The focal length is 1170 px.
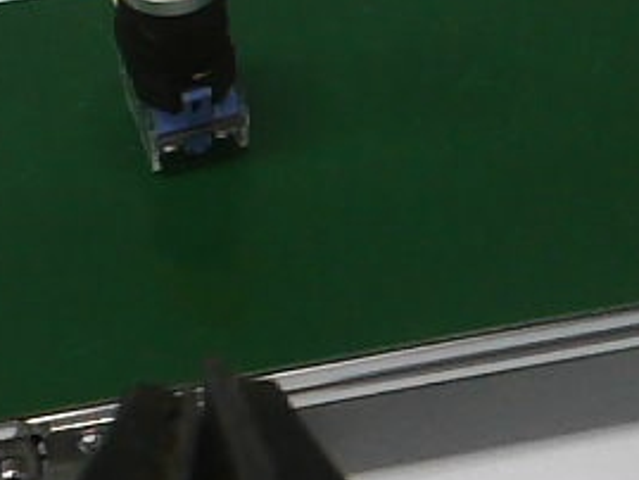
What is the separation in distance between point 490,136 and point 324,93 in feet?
0.16

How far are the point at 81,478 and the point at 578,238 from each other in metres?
0.25

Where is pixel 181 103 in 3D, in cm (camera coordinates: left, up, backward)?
(3.7, 3.7, -31.5)

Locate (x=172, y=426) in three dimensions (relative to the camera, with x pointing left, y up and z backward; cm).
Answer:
(1.2, -1.6, -9.9)

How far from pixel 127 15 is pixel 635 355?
0.19 m

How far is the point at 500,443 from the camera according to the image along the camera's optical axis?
1.190ft

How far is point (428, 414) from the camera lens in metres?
0.37

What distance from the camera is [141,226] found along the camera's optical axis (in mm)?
323

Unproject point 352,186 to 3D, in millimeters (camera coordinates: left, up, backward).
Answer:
(-9, 15, -331)

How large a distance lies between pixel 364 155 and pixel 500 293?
5.7cm

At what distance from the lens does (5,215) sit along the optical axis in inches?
12.83

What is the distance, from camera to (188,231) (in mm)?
322

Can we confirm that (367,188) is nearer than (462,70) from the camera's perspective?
Yes

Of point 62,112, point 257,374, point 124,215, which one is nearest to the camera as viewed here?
point 257,374

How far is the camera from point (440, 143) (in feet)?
1.12

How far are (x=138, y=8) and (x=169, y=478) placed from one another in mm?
210

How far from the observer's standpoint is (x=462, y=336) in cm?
30.5

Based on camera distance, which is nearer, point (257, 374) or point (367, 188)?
point (257, 374)

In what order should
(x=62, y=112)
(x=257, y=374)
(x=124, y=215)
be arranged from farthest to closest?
1. (x=62, y=112)
2. (x=124, y=215)
3. (x=257, y=374)

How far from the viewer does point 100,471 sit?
0.09 meters

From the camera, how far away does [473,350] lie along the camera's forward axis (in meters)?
0.31

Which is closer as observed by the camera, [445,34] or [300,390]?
[300,390]

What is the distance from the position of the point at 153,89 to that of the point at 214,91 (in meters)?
0.02
